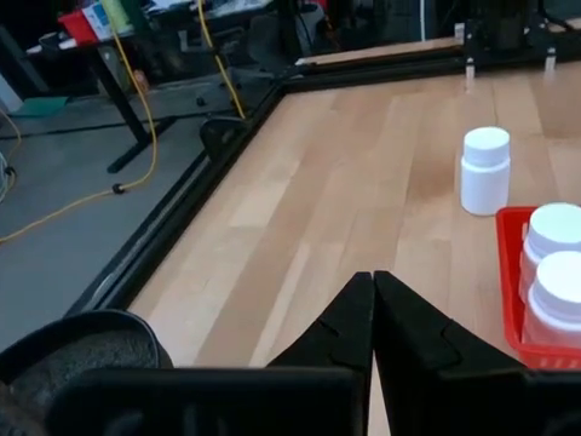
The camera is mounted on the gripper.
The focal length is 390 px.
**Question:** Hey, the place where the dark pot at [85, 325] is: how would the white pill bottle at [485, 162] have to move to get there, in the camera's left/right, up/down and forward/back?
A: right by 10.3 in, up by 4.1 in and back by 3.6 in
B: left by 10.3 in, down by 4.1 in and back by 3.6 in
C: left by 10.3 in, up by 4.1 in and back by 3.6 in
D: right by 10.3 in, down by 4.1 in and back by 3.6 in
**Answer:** B

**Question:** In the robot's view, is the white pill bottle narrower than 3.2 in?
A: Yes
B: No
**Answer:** A

